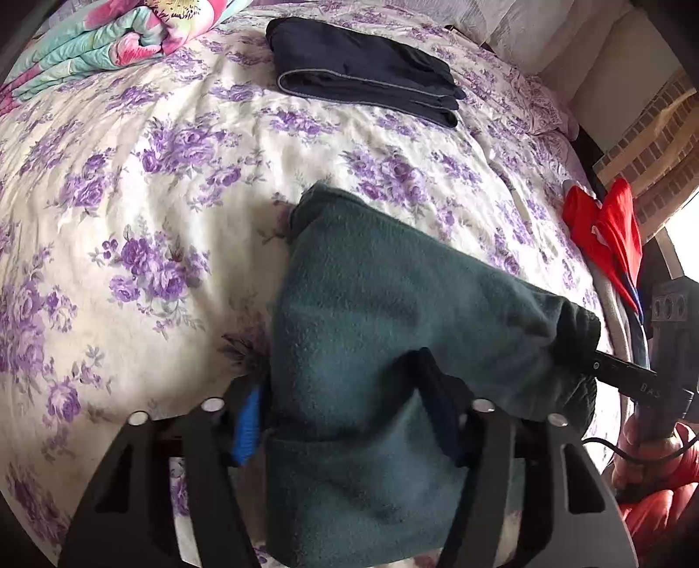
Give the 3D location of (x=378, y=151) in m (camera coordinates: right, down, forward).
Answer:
(0.026, -0.112, 0.203)

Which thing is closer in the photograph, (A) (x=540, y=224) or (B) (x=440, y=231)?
(B) (x=440, y=231)

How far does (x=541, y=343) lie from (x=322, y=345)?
14.5 centimetres

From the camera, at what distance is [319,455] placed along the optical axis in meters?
0.083

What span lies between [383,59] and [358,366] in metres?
0.375

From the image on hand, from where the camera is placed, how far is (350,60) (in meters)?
0.224

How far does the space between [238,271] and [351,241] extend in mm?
57

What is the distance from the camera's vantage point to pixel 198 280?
11.5 centimetres

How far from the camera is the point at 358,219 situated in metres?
0.117

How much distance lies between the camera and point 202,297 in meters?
0.113

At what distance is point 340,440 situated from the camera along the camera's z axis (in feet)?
0.289

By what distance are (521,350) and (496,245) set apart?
0.102 m

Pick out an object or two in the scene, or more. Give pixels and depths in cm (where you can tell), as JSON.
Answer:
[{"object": "folded navy garment", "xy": [362, 70], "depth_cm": 22.2}, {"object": "bed", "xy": [130, 184], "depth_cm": 11.2}, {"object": "flowered quilt", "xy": [109, 39]}, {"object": "red cloth", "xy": [612, 236]}, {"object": "teal fleece pants", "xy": [385, 315], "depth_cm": 10.8}]

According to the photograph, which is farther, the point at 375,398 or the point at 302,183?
the point at 302,183

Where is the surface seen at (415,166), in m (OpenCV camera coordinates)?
(0.059, -0.104, 0.210)

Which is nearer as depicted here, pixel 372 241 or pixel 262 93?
pixel 372 241

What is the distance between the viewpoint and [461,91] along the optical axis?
0.292 m

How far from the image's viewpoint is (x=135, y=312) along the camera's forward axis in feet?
0.310
